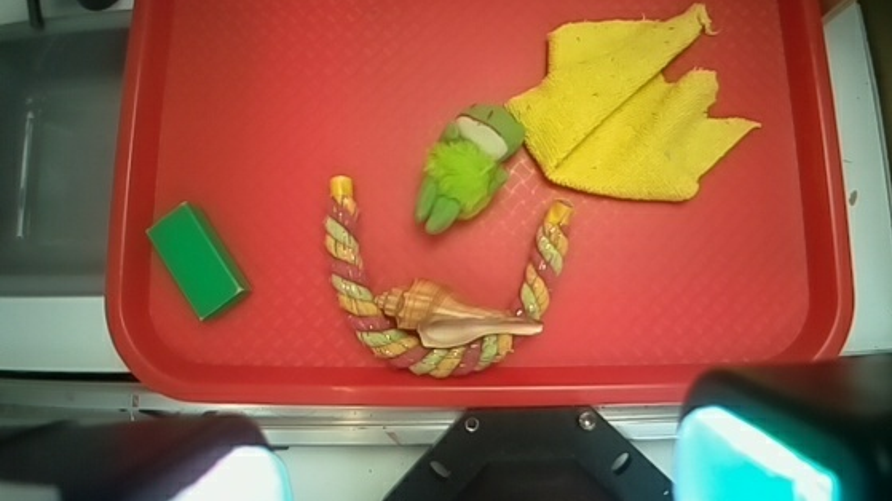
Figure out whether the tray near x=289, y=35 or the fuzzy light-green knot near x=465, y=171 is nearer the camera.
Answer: the fuzzy light-green knot
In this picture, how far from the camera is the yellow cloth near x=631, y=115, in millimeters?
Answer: 293 millimeters
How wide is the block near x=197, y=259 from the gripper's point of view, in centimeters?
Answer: 3.4 centimeters
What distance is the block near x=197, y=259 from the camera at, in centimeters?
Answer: 27.8 centimeters
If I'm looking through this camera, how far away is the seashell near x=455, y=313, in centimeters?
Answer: 26.5 centimeters
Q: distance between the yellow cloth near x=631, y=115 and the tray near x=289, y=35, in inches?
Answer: 8.0 inches
